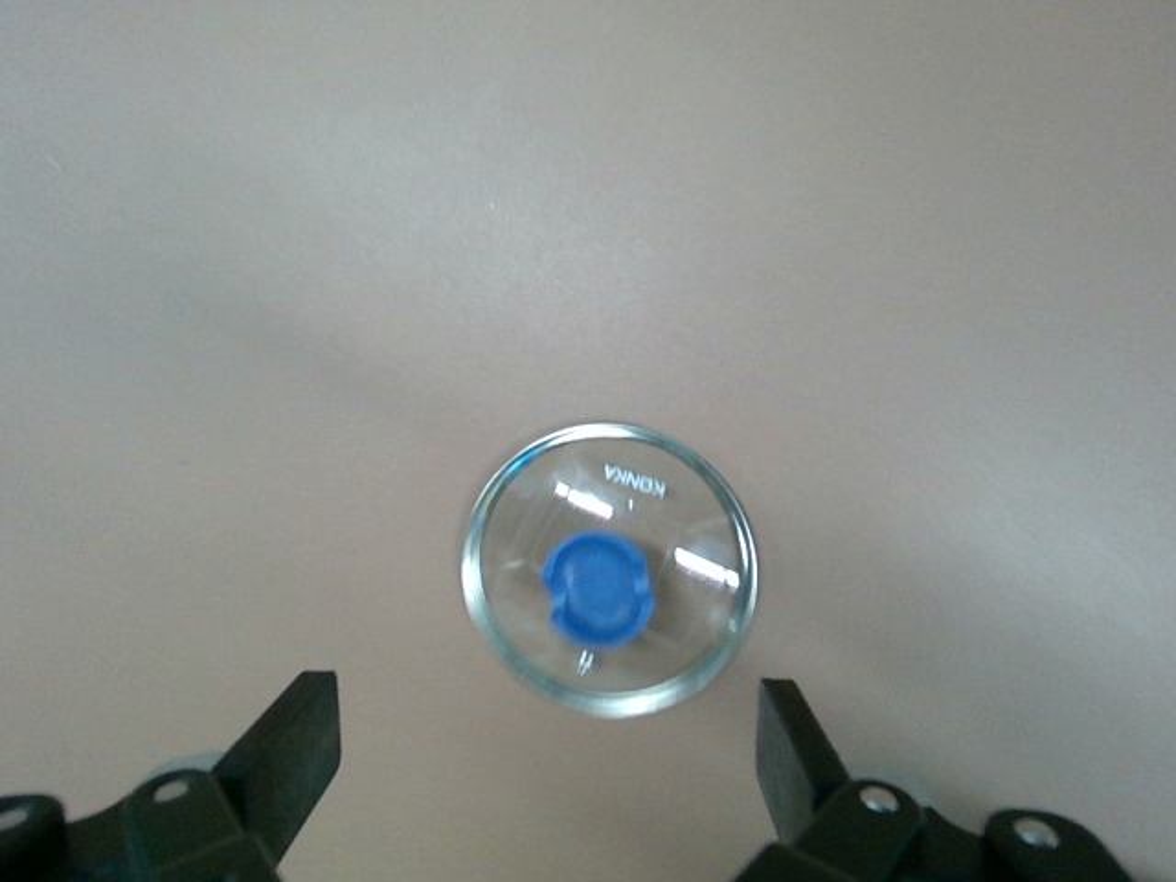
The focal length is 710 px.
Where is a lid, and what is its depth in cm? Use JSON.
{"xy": [610, 559], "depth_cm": 37.2}
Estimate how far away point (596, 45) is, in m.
0.399
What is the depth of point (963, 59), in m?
0.376
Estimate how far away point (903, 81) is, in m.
0.380
